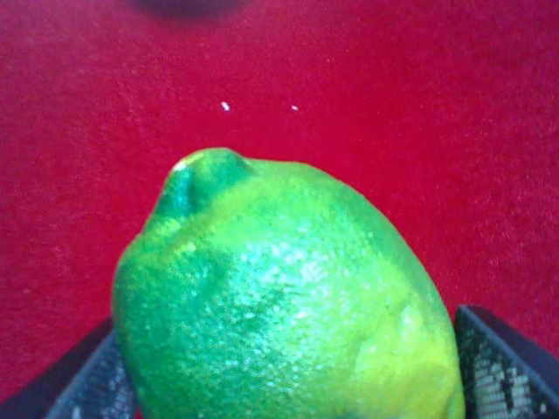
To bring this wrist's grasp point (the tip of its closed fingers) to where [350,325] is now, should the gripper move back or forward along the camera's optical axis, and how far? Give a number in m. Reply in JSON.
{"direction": "back", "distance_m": 0.034}

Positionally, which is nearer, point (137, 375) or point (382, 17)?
point (137, 375)

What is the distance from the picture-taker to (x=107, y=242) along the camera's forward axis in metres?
0.204

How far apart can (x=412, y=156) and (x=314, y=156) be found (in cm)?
4.2

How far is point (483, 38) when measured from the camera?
22.5 cm

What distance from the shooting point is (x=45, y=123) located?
197 millimetres

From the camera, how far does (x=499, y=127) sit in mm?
230

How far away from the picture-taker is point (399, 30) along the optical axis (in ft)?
0.716

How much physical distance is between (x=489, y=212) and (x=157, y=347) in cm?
18.4

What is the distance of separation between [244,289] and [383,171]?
14.8 cm

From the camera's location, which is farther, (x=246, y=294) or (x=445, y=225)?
(x=445, y=225)

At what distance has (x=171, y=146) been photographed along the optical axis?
0.676 ft

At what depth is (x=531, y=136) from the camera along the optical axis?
233 millimetres

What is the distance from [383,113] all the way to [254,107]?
54 millimetres

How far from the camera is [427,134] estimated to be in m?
0.225

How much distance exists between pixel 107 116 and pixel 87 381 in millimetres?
127

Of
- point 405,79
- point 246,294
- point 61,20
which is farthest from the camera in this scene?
point 405,79

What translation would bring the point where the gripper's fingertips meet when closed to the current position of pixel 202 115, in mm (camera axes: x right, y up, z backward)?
(-33, 67, -87)

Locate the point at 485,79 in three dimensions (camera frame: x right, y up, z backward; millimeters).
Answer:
(86, 55, -227)

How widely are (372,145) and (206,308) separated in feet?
0.494

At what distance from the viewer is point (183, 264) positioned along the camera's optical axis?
0.087 m

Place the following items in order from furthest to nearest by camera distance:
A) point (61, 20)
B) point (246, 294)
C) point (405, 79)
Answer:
point (405, 79)
point (61, 20)
point (246, 294)

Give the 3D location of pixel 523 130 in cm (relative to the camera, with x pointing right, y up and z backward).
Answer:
(10.4, 3.5, -23.2)

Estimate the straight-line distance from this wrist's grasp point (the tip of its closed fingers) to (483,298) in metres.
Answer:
0.142

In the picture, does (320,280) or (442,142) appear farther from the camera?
(442,142)

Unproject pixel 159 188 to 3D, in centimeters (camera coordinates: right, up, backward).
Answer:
(-4.7, 0.9, -20.6)

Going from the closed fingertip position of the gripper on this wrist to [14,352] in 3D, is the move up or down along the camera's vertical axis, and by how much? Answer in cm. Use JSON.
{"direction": "down", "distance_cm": 2.3}
